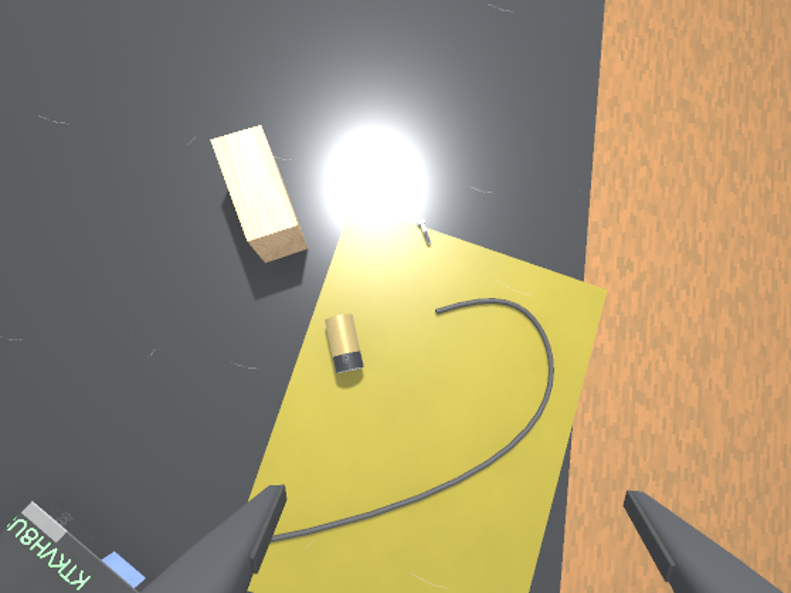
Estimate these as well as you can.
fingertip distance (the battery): 27.6 centimetres.
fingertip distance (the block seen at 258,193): 31.7 centimetres.
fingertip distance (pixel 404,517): 30.1 centimetres.
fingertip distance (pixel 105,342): 39.7 centimetres.
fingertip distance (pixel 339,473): 29.6 centimetres.
